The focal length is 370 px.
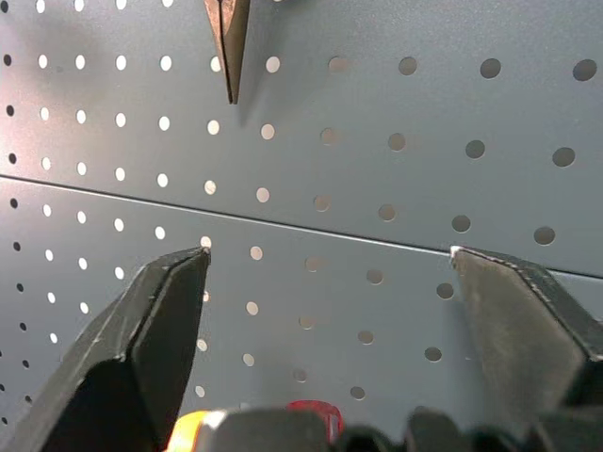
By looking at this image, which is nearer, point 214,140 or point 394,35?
point 394,35

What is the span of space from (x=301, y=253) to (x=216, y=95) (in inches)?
3.17

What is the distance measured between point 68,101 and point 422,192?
18.6cm

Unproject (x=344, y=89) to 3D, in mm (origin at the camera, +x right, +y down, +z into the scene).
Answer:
(17, -55, 146)

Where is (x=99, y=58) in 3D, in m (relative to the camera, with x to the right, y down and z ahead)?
(-0.100, -0.084, 0.182)

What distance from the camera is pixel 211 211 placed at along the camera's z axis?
7.00 inches

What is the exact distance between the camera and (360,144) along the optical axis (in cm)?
14.7

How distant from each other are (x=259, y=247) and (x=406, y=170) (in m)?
0.073

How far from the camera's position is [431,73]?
0.439ft

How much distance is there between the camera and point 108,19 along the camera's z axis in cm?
17.5

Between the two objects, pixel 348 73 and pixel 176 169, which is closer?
pixel 348 73

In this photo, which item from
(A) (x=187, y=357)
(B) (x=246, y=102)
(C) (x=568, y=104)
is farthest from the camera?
(B) (x=246, y=102)

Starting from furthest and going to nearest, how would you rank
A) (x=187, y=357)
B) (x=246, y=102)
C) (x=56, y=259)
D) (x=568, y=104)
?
(x=56, y=259) → (x=246, y=102) → (x=568, y=104) → (x=187, y=357)

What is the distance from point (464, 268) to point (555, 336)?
37mm

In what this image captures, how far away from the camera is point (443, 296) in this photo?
0.477ft

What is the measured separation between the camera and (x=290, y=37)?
0.150 meters

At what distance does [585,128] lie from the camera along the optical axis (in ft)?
0.397

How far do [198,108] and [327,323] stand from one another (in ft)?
0.373

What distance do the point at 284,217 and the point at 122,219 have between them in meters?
0.094

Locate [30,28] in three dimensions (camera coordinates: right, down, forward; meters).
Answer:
(-0.142, -0.105, 0.193)

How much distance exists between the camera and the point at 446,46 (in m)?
0.131

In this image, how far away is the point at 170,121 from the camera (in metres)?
0.176
